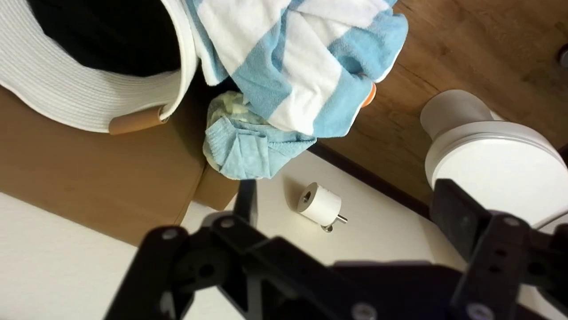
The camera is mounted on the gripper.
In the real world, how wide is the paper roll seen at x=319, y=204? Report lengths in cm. Around 14.4cm.
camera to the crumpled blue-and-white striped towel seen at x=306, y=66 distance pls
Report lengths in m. Around 0.542m.
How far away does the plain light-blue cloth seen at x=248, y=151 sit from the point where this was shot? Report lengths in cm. Around 69.2cm.
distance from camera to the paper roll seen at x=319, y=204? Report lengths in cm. Around 107.2cm.
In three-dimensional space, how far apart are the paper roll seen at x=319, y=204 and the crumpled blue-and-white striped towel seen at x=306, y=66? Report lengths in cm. Around 61.4cm.
